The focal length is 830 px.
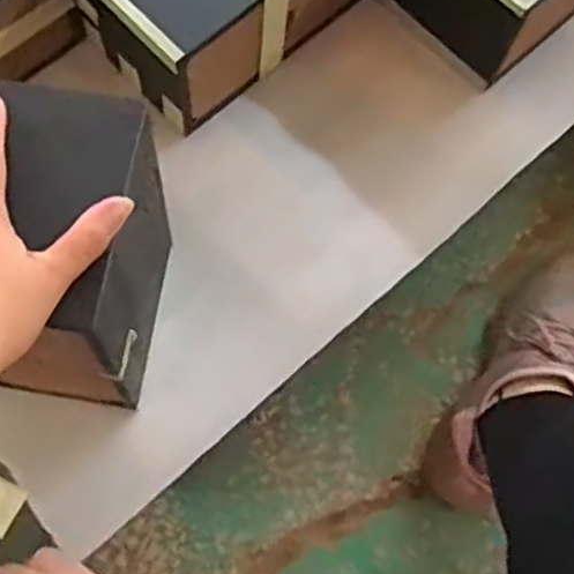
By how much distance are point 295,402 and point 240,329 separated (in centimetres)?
14.9

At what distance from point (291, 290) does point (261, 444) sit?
168mm

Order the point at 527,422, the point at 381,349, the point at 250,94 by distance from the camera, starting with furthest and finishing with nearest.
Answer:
the point at 381,349 > the point at 250,94 > the point at 527,422

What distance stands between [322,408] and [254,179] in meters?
0.219

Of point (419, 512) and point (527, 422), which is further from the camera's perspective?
point (419, 512)

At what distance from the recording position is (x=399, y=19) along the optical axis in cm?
72.9

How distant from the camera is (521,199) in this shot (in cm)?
82.4

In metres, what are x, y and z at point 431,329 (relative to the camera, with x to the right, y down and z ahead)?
(0.135, 0.040, 0.792)

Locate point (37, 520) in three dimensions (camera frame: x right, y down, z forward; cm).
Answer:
(-17.2, 16.0, 56.3)

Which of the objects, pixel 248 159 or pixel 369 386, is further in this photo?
pixel 369 386

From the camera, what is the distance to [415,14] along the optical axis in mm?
717

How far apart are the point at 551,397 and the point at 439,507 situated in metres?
0.166

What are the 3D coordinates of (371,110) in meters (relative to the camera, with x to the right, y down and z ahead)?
(0.072, -0.153, 0.714)

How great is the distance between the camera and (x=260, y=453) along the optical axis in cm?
73.9

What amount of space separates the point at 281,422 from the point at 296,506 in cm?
7.4

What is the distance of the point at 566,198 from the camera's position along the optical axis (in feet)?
2.681

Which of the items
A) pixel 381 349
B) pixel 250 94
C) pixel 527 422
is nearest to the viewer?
pixel 527 422

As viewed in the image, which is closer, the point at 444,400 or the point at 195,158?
the point at 195,158

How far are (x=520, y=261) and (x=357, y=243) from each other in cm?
22.0

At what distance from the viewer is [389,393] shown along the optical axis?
2.505 feet

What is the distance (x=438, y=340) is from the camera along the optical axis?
0.789m

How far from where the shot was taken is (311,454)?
74.3cm

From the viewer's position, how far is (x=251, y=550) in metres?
0.717
